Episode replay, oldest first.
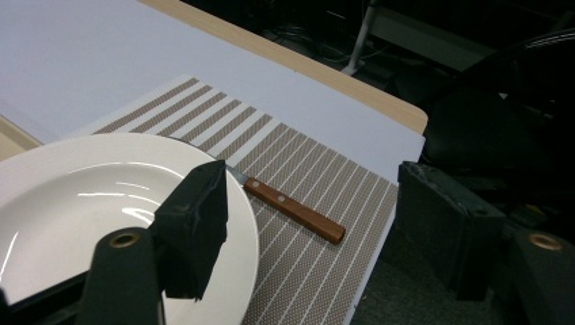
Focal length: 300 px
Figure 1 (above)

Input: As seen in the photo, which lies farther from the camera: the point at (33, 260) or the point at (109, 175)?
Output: point at (109, 175)
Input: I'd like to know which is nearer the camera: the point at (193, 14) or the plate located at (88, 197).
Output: plate located at (88, 197)
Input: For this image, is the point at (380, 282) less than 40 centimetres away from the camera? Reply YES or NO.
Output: NO.
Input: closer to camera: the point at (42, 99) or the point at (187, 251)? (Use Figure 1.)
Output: point at (187, 251)
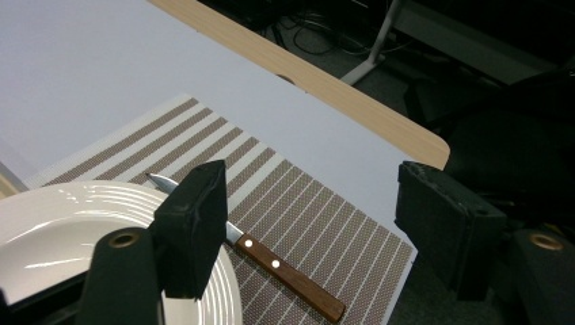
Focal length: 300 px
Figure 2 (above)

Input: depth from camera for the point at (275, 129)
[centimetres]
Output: 33.8
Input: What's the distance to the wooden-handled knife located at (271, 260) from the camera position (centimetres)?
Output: 23.3
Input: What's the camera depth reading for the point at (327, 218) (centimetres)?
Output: 27.7
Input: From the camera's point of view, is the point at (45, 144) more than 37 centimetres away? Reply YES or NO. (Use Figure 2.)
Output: NO.
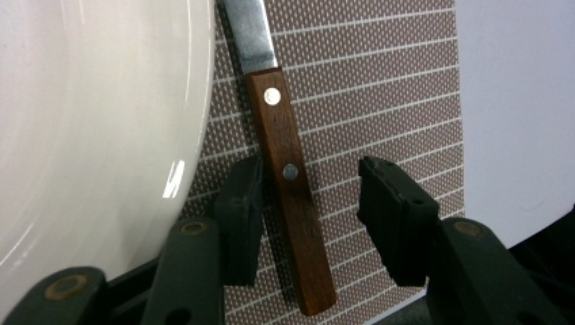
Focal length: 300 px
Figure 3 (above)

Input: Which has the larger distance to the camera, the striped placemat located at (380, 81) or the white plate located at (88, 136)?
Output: striped placemat
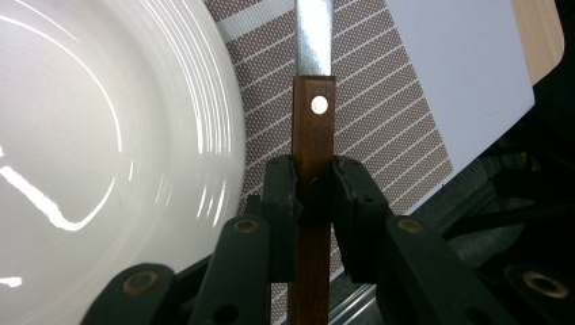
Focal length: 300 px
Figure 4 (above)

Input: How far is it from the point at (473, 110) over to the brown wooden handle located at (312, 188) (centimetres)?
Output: 19.6
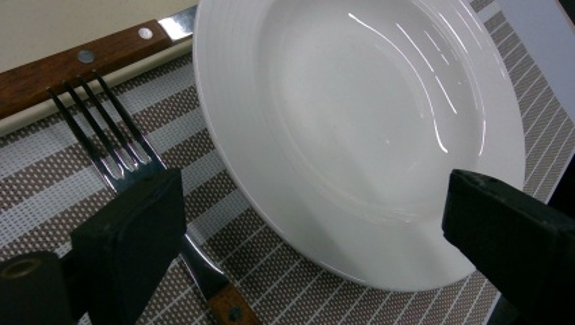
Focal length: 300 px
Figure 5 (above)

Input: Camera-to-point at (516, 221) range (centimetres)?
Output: 6.9
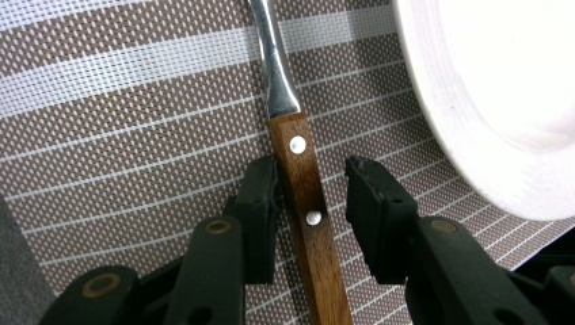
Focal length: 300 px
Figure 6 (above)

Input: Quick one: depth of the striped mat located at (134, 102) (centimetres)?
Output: 8.8
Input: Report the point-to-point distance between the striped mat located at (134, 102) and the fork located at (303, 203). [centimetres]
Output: 5.9
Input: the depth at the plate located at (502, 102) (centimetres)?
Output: 14.0
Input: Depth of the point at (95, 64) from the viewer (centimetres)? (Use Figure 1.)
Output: 37.1
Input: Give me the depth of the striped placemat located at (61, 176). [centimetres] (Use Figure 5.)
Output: 11.8
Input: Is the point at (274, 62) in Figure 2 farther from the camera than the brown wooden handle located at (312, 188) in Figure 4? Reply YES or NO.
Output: YES.
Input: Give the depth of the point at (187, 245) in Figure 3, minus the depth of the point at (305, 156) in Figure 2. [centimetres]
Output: -26.1
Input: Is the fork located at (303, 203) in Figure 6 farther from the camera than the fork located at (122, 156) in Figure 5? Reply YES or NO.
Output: NO.
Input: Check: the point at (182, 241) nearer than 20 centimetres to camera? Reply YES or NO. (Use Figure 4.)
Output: YES.
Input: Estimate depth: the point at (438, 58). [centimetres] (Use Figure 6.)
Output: 9.3
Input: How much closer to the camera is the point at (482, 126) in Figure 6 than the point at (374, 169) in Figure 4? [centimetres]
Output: 8.7
